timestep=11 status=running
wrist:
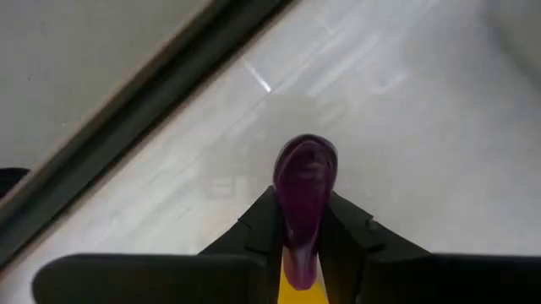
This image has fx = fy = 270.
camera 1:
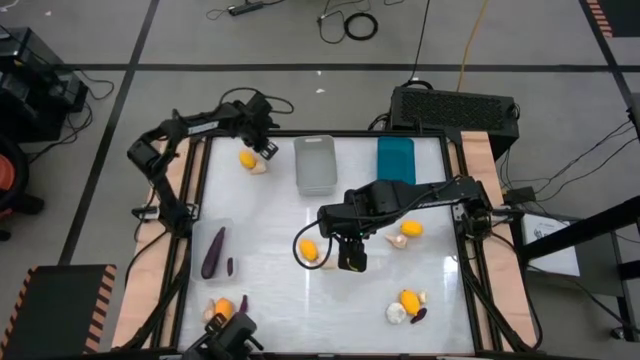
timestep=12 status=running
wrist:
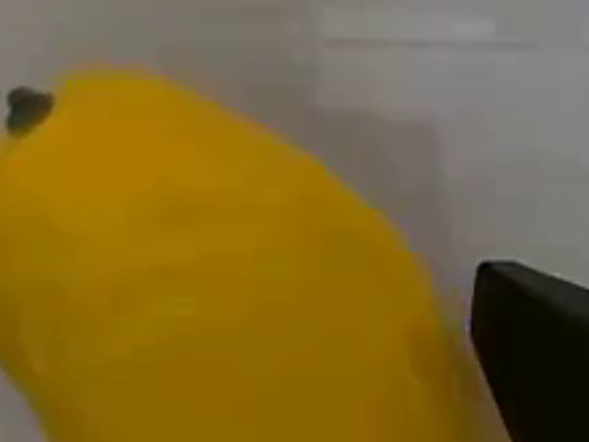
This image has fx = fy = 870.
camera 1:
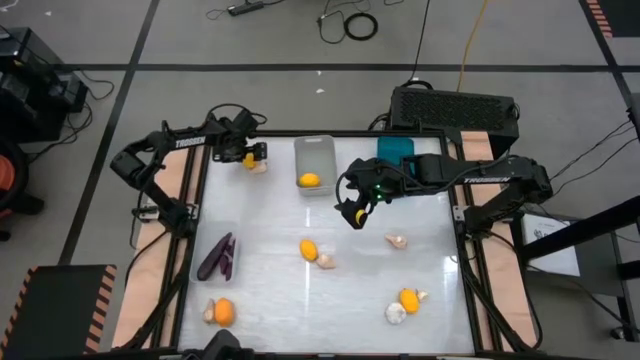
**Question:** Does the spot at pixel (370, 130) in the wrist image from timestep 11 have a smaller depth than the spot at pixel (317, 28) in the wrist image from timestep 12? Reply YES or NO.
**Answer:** NO.

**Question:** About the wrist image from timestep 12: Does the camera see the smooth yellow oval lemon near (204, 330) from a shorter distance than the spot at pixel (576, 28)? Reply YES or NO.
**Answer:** YES.

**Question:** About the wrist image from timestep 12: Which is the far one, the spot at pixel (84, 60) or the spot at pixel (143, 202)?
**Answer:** The spot at pixel (84, 60).

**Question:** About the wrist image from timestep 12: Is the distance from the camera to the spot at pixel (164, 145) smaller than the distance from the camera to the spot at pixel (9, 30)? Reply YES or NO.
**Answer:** YES.

